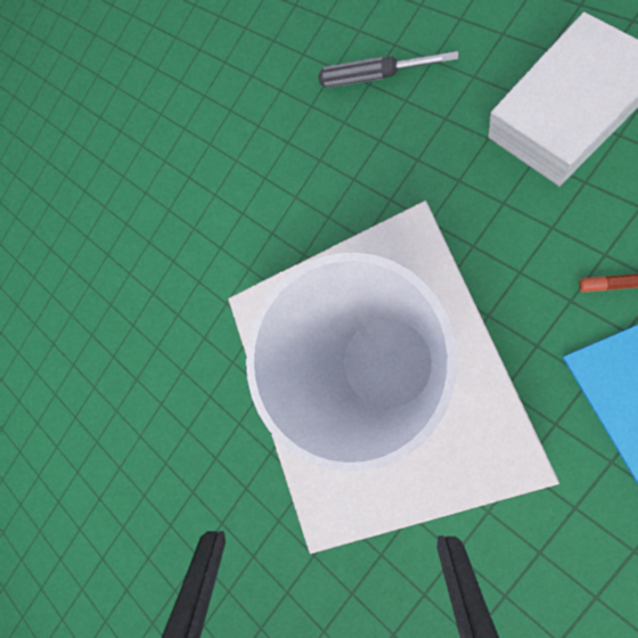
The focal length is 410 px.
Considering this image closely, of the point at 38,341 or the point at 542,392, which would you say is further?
the point at 38,341

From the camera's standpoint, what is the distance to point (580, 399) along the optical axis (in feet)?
0.75

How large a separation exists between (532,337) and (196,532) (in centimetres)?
26.1

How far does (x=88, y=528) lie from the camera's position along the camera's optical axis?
33.0 cm

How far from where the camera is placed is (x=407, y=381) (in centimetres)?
21.8

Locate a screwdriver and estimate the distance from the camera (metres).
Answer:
[374,68], 0.280 metres

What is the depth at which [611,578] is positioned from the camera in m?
0.21

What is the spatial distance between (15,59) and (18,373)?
327 millimetres

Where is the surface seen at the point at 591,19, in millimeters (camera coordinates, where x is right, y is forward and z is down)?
(146, 222, -160)

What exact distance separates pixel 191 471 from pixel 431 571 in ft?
0.57

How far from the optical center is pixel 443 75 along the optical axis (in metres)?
0.28

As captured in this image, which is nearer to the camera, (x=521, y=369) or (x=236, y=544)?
(x=521, y=369)

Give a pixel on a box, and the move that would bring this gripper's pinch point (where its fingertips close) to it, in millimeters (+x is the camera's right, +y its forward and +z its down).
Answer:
(464, 444), offset (70, 87, -1)

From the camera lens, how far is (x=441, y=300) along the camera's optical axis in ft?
0.73

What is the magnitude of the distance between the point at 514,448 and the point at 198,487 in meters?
0.22

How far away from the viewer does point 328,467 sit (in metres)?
0.14

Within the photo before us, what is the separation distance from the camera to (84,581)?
325mm

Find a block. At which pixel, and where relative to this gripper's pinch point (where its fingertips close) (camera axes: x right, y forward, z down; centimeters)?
[570, 99], offset (13.1, 9.9, -18.2)

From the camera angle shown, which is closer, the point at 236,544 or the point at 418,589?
the point at 418,589

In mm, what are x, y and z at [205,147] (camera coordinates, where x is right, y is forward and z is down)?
(-92, 335, -139)
